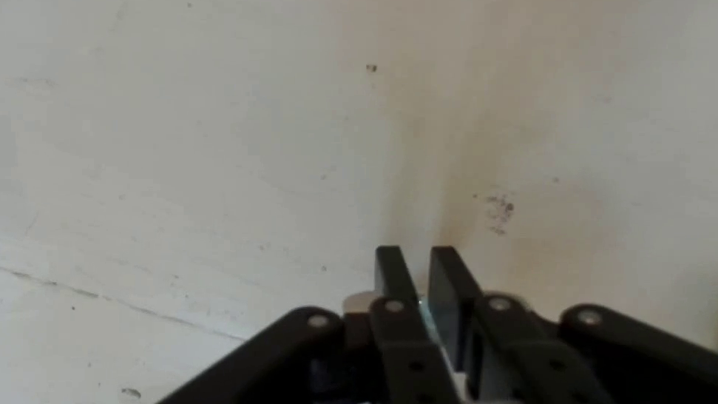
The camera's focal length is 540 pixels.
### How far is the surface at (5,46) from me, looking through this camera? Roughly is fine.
16 centimeters

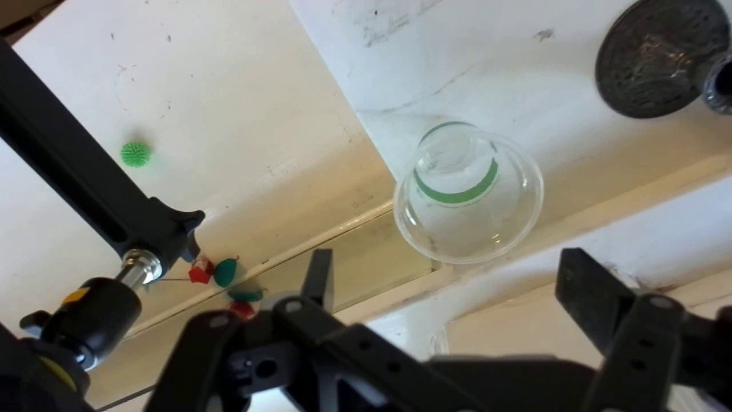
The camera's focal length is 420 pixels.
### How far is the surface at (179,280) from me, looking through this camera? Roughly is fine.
74 centimeters

